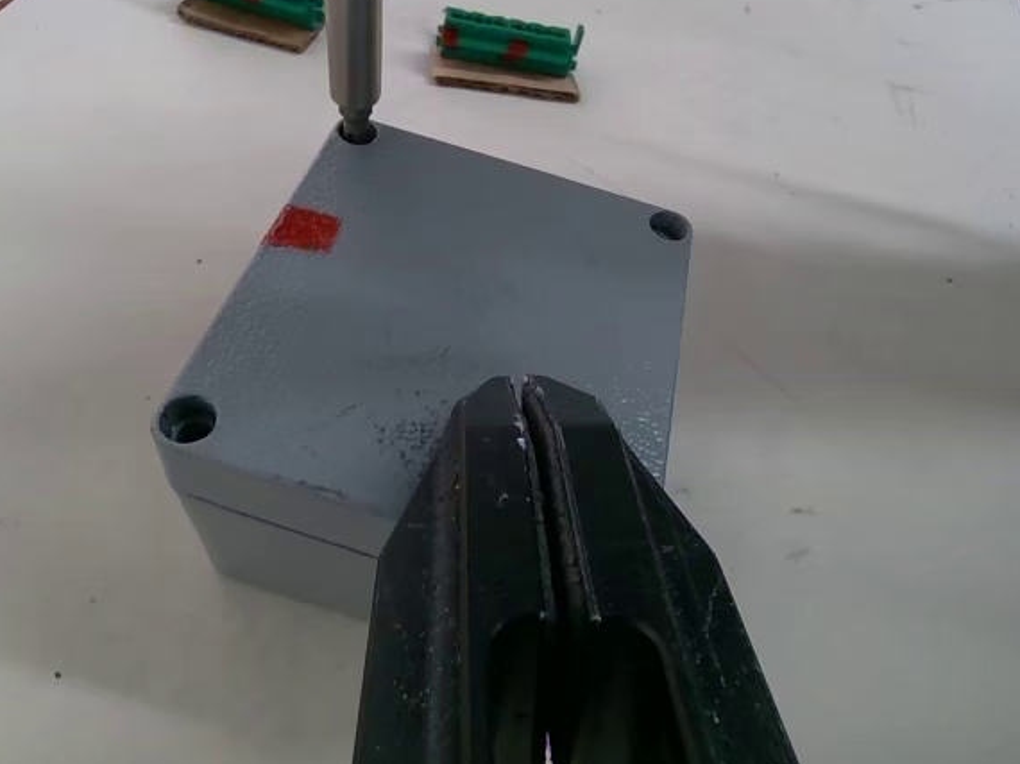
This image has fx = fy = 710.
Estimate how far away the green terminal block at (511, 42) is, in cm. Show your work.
True span ≈ 4.8 cm
Edges: (439, 32), (577, 52)
Span in the image = √((577 − 439)² + (52 − 32)²) = 139 px
Depth = focal length × true span / span in the image = 710 × 4.8 / 139 = 24.5 cm
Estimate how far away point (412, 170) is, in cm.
13.2
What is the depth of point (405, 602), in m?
0.061
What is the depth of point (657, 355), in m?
0.112
